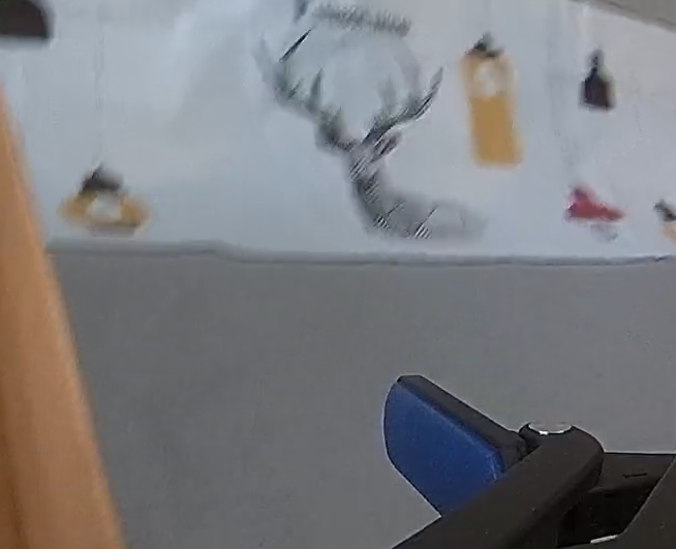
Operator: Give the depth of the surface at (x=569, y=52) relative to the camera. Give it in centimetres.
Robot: About 80.0 centimetres
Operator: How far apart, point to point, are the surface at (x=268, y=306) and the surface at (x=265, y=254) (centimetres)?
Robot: About 6.5 centimetres
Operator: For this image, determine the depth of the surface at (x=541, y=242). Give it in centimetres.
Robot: About 71.1 centimetres
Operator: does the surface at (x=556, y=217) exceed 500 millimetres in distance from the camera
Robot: Yes
